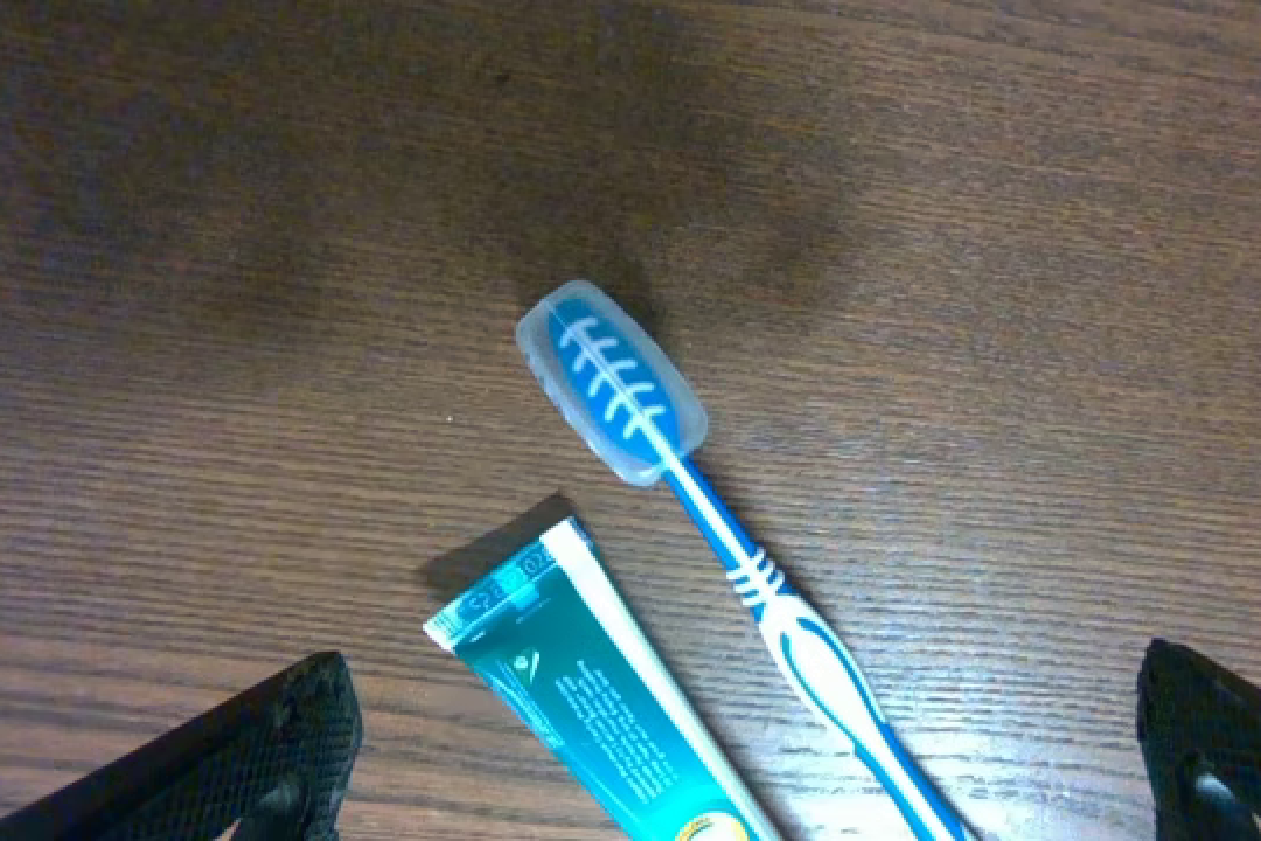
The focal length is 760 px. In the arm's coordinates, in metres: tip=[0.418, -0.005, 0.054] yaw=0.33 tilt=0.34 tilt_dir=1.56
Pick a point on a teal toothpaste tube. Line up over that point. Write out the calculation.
Teal toothpaste tube: at (542, 631)
Spot straight below the gripper: (686, 556)
Error right in the image ≈ -0.028 m
Error up in the image ≈ -0.011 m
Image right, in the arm's axes = (cos(yaw), sin(yaw)) = (cos(0.33), sin(0.33)) = (0.946, 0.324)
Image up, in the arm's axes = (-sin(yaw), cos(yaw)) = (-0.324, 0.946)
Move = error right · image right + error up · image up = -0.028 · (0.946, 0.324) + (-0.011) · (-0.324, 0.946) = (-0.023, -0.019) m
Target = tip + move = (0.418, -0.005) + (-0.023, -0.019) = (0.395, -0.024) m
Distance to move = √((-0.023)² + (-0.019)²) = 0.030 m
Lined up to begin with (within 0.02 m)? 0.030 ≥ 0.02, so no
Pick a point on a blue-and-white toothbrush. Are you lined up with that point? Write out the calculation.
Blue-and-white toothbrush: at (619, 393)
Spot straight below the gripper: (686, 556)
Error right in the image ≈ -0.012 m
Error up in the image ≈ 0.035 m
Image right, in the arm's axes = (cos(yaw), sin(yaw)) = (cos(0.33), sin(0.33)) = (0.946, 0.324)
Image up, in the arm's axes = (-sin(yaw), cos(yaw)) = (-0.324, 0.946)
Move = error right · image right + error up · image up = -0.012 · (0.946, 0.324) + 0.035 · (-0.324, 0.946) = (-0.023, 0.029) m
Target = tip + move = (0.418, -0.005) + (-0.023, 0.029) = (0.395, 0.024) m
Distance to move = √((-0.023)² + 0.029²) = 0.037 m
Lined up (within 0.02 m)? 0.037 ≥ 0.02, so no
